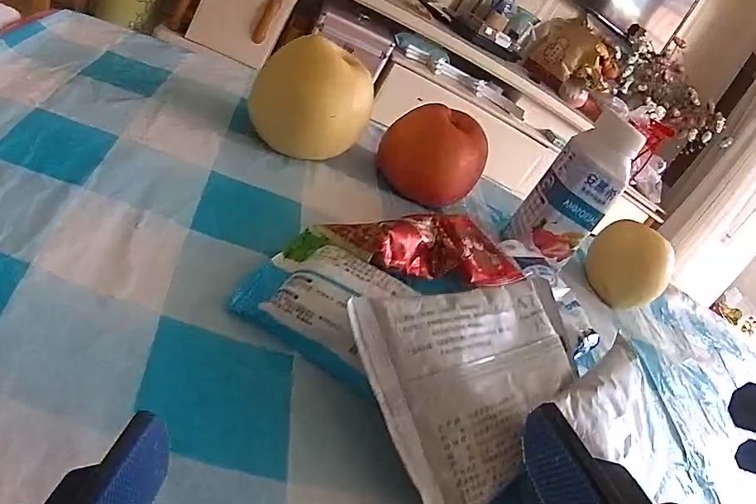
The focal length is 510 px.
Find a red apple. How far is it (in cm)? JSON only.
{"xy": [433, 154], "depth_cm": 32.8}
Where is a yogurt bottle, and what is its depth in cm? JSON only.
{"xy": [584, 180], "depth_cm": 33.0}
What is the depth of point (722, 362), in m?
0.486
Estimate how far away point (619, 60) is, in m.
1.487
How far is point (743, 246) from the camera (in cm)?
149.0
